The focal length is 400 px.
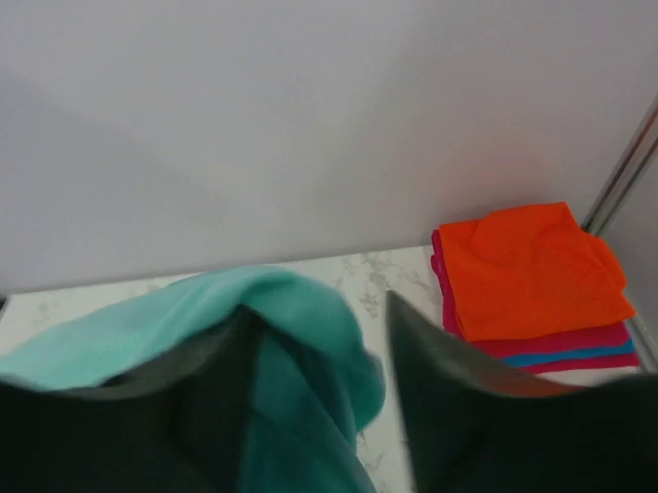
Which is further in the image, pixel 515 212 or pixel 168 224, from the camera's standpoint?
pixel 168 224

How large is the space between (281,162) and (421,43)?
24.5 cm

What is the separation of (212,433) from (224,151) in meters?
0.53

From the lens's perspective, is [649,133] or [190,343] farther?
[649,133]

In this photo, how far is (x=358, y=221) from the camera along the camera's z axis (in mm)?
700

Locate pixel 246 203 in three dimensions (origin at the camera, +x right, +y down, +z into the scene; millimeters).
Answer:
(-131, -71, 652)

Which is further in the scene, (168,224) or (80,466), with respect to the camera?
(168,224)

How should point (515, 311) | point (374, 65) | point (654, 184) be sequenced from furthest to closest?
point (654, 184)
point (515, 311)
point (374, 65)

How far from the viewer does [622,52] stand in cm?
47.8

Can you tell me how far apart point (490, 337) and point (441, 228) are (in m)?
0.19

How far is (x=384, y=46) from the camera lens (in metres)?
0.46

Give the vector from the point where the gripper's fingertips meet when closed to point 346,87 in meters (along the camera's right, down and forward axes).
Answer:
(0.027, -0.219, 0.349)

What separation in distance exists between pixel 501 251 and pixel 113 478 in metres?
0.61

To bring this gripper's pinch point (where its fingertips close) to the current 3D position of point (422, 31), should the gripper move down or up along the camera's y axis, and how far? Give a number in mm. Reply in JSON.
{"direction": "up", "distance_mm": 264}

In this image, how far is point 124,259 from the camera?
2.476 ft

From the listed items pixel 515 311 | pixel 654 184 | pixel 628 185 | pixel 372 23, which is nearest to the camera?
pixel 372 23

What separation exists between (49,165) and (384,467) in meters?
0.63

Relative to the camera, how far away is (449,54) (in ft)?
1.54

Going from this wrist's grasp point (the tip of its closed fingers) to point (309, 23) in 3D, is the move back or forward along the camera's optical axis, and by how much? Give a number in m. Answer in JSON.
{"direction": "forward", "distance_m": 0.286}

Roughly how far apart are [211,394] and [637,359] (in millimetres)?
691

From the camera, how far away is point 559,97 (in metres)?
0.52

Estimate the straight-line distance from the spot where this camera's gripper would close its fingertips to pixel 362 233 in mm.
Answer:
583

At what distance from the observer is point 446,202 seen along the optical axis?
67.2 centimetres

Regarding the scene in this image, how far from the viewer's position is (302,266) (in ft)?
2.50

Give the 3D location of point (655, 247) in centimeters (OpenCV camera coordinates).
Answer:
(48.9, -0.1, 59.2)

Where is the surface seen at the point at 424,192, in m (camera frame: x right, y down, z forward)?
(0.157, -0.089, 0.649)

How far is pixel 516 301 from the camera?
1.764 ft
